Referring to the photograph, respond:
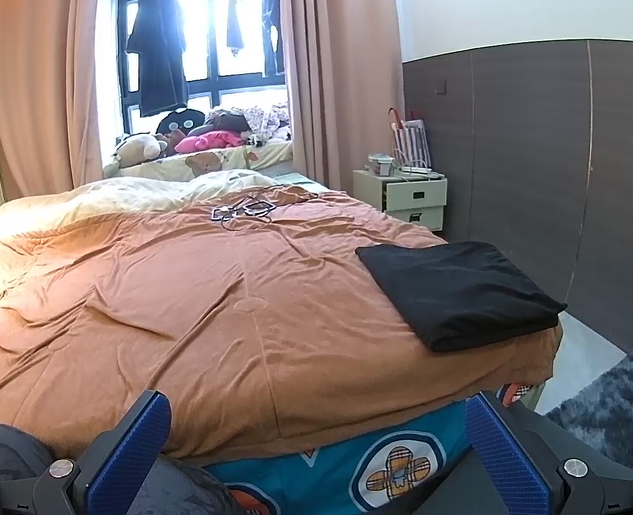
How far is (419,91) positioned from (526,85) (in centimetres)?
79.7

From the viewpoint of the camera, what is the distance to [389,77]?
2.153 m

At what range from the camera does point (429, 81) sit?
194.9cm

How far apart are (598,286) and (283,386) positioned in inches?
62.11

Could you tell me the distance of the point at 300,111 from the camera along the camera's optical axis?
1.981 metres

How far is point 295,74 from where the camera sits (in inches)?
74.72

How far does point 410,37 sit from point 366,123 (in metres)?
0.684

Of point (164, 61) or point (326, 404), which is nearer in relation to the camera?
point (326, 404)

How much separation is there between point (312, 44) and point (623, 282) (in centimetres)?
203.5

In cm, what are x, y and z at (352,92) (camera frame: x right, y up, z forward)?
(22.0, 103.1, 207.2)

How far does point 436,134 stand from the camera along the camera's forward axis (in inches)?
79.71

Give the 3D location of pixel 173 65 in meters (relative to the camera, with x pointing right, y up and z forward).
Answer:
(-0.905, 1.251, 1.945)

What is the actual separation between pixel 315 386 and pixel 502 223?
66.90 inches

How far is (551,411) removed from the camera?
0.867m

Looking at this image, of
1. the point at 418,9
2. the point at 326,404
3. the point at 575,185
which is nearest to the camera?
the point at 326,404

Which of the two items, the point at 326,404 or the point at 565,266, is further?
the point at 565,266

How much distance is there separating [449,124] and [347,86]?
654mm

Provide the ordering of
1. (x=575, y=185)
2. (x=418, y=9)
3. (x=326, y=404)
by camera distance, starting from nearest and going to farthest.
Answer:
(x=326, y=404)
(x=575, y=185)
(x=418, y=9)

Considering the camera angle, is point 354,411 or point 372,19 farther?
point 372,19

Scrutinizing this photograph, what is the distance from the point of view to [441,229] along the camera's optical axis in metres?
2.126

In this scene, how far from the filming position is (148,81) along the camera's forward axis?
191.6 cm

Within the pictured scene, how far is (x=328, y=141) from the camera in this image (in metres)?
2.079

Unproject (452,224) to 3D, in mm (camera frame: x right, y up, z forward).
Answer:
(825, 216, 2089)
